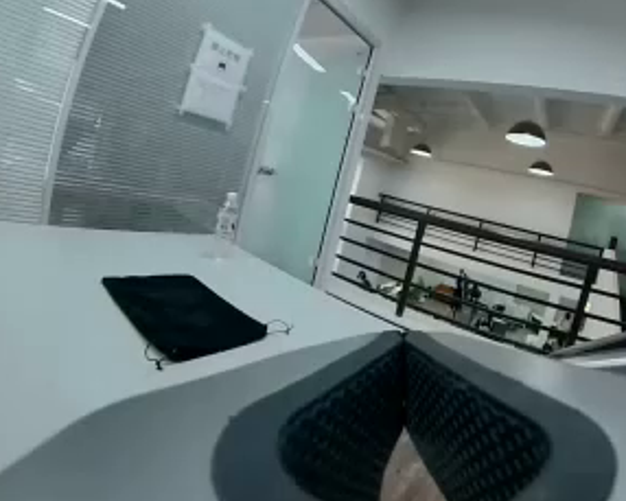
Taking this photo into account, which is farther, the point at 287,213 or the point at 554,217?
the point at 554,217

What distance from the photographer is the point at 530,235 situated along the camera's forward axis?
483.3 cm

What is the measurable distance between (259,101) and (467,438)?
6.934 feet

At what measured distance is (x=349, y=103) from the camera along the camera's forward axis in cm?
260.3

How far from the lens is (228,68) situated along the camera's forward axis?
5.570 feet

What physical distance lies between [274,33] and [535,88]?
1.84 m

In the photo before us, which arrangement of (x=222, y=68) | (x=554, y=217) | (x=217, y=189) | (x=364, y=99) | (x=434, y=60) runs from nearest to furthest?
(x=222, y=68)
(x=217, y=189)
(x=434, y=60)
(x=364, y=99)
(x=554, y=217)

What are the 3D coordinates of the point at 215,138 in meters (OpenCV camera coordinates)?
(-0.568, -0.605, 1.828)

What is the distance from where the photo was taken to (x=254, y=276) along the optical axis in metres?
1.08

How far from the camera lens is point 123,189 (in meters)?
1.56

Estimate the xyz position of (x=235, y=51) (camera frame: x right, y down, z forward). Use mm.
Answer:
(-489, -1083, 1679)

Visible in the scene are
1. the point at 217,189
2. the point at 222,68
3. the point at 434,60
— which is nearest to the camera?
the point at 222,68

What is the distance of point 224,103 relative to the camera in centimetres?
177.1

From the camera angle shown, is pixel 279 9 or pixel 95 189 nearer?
pixel 95 189

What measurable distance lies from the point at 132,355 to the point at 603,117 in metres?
6.31

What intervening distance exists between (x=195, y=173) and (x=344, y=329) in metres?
1.36

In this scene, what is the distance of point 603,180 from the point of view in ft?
14.32

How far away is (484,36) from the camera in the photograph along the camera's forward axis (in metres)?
1.98

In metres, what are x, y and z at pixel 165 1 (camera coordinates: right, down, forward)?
(-0.784, -1.128, 1.310)

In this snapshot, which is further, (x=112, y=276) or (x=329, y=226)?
(x=329, y=226)

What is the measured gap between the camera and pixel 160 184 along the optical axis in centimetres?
169.9

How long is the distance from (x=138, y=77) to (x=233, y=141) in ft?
2.11

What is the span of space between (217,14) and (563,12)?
2406 mm
